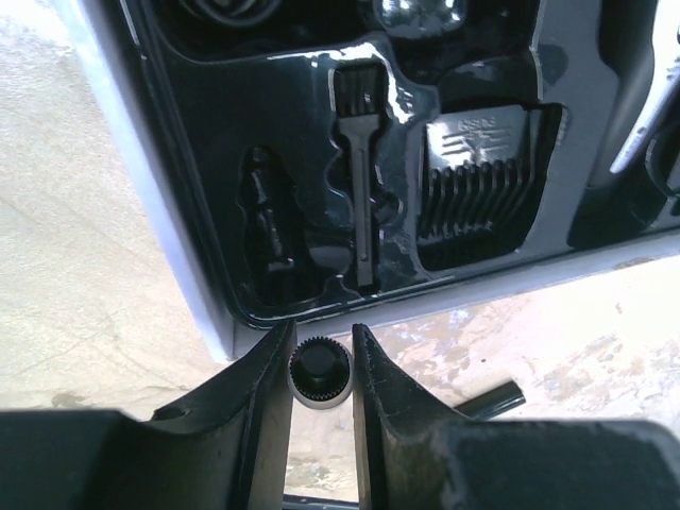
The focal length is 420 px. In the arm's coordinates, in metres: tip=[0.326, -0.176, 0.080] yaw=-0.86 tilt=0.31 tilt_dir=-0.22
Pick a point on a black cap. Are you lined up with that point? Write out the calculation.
Black cap: at (320, 363)
Going straight down, the gripper lands at: (317, 304)
Gap right in the image ~ -0.008 m
Gap up in the image ~ 0.017 m (measured in the arm's xy plane; from this camera angle, the point appears below the landing spot)
Image right, in the arm's axes = (cos(yaw), sin(yaw)) = (cos(-0.86), sin(-0.86)) = (0.652, -0.758)
Image up, in the arm's axes = (-sin(yaw), cos(yaw)) = (0.758, 0.652)
Move = gap right * image right + gap up * image up = -0.008 * (0.652, -0.758) + 0.017 * (0.758, 0.652) = (0.008, 0.017) m
Goal = tip + move = (0.326, -0.176) + (0.008, 0.017) = (0.334, -0.159) m
Length of the move = sqrt(0.008**2 + 0.017**2) = 0.019 m
Lined up (within 0.02 m)? 0.019 < 0.02, so yes
